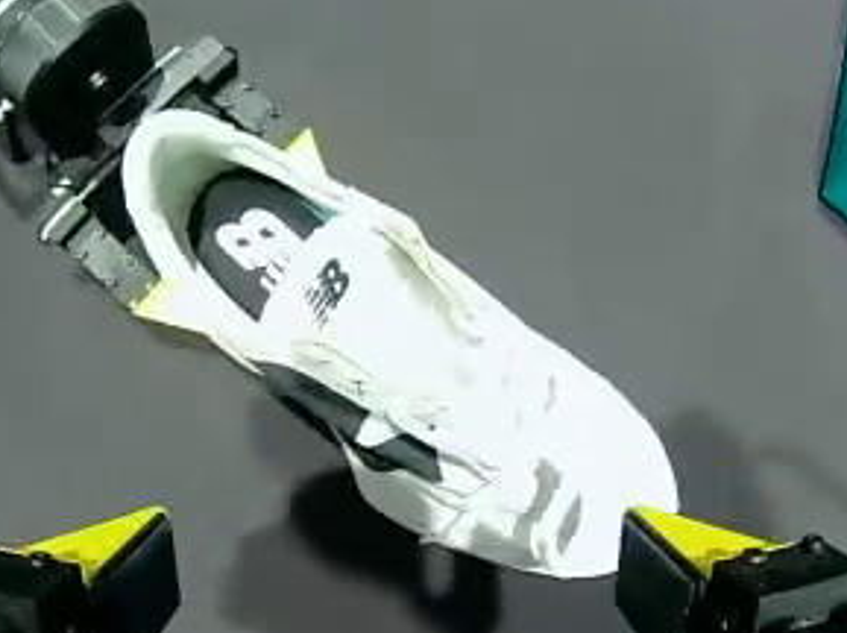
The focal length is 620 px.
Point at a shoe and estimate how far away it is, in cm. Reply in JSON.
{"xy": [485, 441], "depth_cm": 22.8}
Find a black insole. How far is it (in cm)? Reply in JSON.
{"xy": [250, 221], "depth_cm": 28.6}
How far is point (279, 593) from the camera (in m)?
0.287
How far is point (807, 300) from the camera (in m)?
0.334
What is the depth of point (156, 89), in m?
0.269
